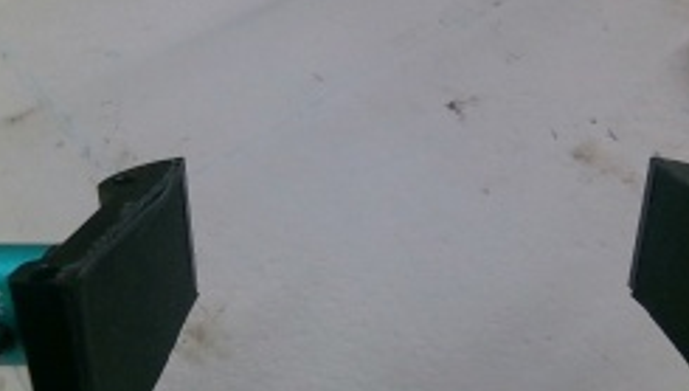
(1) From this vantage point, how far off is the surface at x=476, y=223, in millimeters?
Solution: 198 millimeters
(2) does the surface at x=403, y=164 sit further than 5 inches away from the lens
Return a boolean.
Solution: true
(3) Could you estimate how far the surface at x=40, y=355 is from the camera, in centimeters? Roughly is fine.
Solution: 7 centimeters
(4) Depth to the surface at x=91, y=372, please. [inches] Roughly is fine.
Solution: 3 inches
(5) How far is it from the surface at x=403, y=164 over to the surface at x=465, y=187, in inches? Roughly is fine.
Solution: 1 inch
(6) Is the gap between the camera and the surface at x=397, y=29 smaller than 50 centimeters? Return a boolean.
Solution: true
